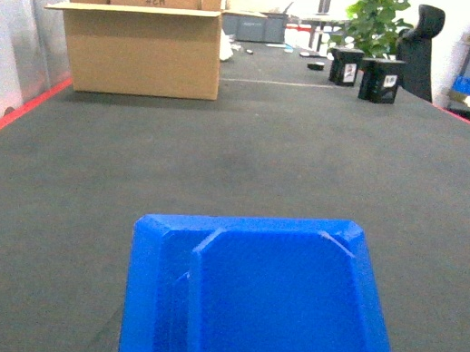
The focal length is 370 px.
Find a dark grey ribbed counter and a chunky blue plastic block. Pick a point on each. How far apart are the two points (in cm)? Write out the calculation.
Dark grey ribbed counter: pixel (179, 145), depth: about 80.6 cm
Chunky blue plastic block: pixel (269, 327), depth: about 6.3 cm
Gap in the image plane: about 19.0 cm
Depth gap = 80.6 - 6.3 = 74.3 cm
Total distance = sqrt(gap in the image plane^2 + depth gap^2) = sqrt(19.0^2 + 74.3^2) = 76.7 cm
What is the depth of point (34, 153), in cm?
73.2
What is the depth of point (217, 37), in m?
1.043
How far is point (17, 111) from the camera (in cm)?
97.3
